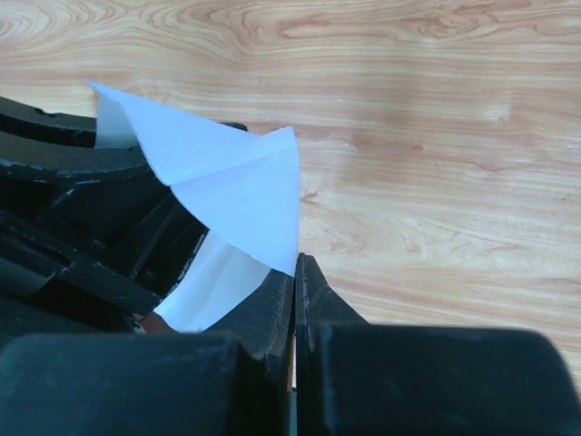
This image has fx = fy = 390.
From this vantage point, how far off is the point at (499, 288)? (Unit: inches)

About 12.9 in.

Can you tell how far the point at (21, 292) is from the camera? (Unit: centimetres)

10.9 cm.

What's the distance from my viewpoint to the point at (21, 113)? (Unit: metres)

About 0.120 m from the camera.

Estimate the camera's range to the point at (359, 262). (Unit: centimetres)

The depth is 37.1 cm.

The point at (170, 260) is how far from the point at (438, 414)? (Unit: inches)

Best guess: 5.7 in.

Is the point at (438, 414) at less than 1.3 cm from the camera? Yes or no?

no

